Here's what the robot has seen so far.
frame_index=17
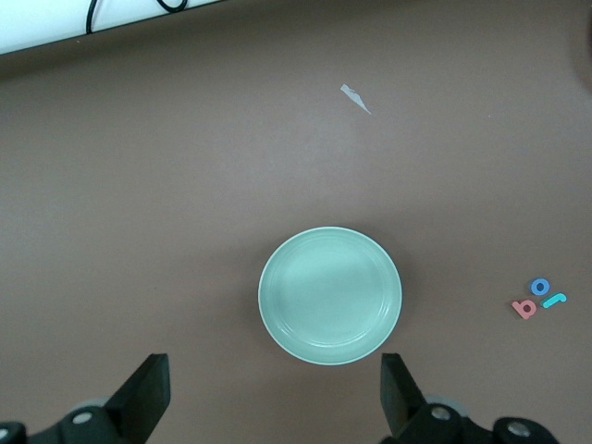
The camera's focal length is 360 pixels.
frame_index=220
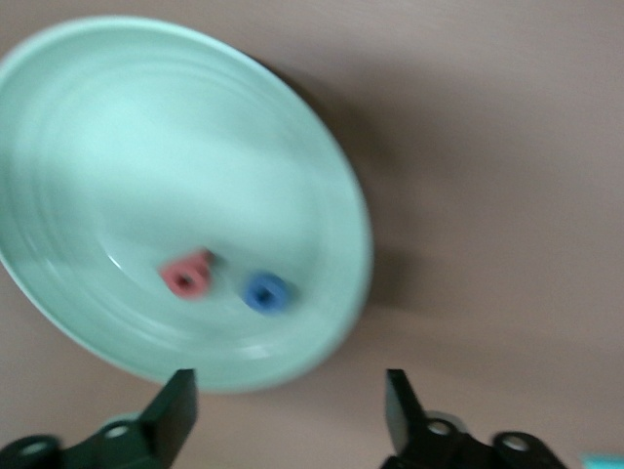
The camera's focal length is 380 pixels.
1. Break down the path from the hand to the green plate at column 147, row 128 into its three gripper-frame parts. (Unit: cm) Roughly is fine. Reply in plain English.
Shift 7 cm to the left, 11 cm up and 3 cm forward.
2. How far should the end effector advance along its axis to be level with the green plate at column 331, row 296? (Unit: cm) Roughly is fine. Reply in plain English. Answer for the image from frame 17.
35 cm more.
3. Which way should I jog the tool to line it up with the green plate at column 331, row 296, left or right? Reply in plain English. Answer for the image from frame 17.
Right!
